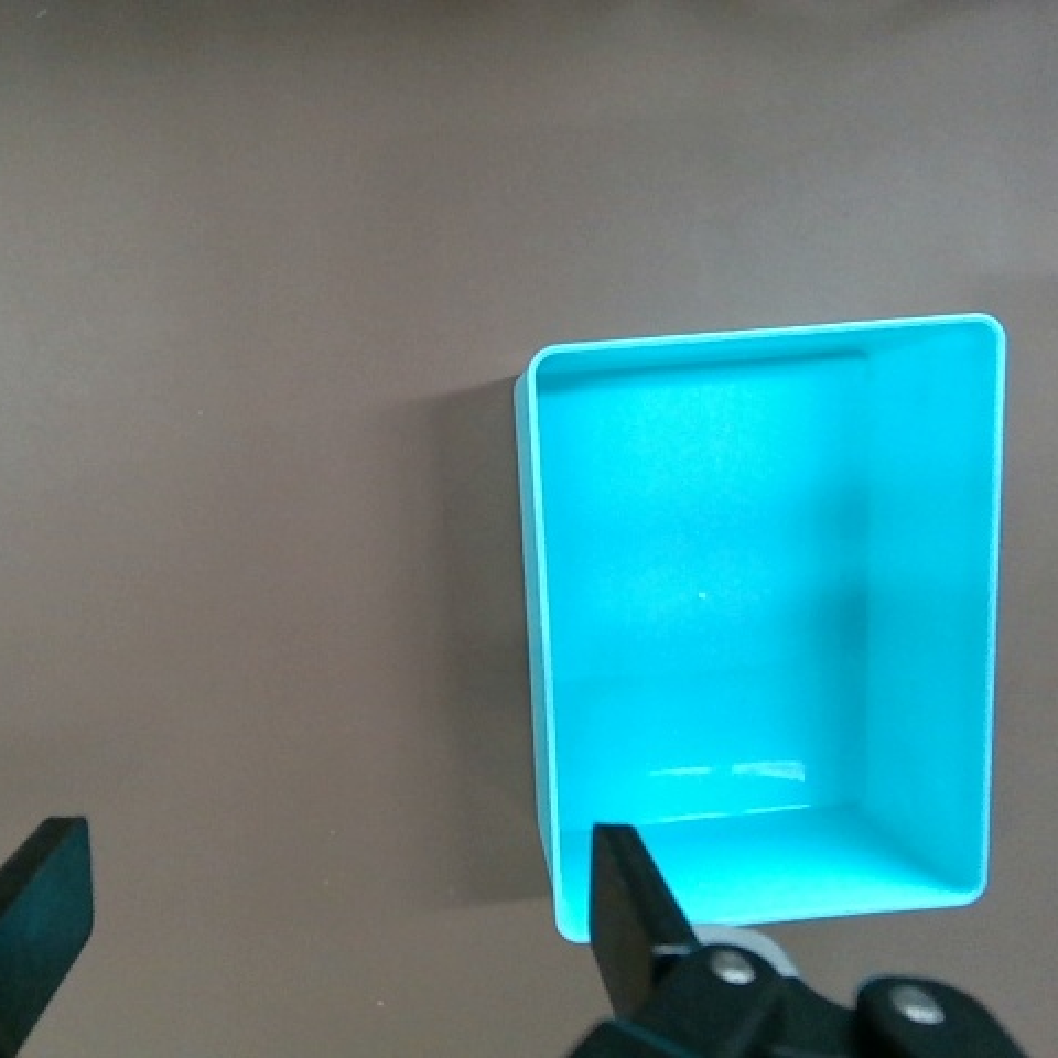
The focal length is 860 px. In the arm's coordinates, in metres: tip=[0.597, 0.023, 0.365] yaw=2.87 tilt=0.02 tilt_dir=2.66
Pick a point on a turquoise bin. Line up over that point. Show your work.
Turquoise bin: pixel (763, 508)
Where the gripper would land: (369, 558)
Offset right in the image ≈ 0.247 m
Offset up in the image ≈ 0.027 m
Image right, in the arm's axes = (cos(yaw), sin(yaw)) = (cos(2.87), sin(2.87)) = (-0.963, 0.268)
Image up, in the arm's axes = (-sin(yaw), cos(yaw)) = (-0.268, -0.963)
Move = offset right · image right + offset up · image up = 0.247 · (-0.963, 0.268) + 0.027 · (-0.268, -0.963) = (-0.245, 0.040) m
Goal = tip + move = (0.597, 0.023) + (-0.245, 0.040) = (0.352, 0.063) m
Length of the move = √((-0.245)² + 0.040²) = 0.248 m
Lined up to begin with (within 0.02 m)? 0.248 ≥ 0.02, so no
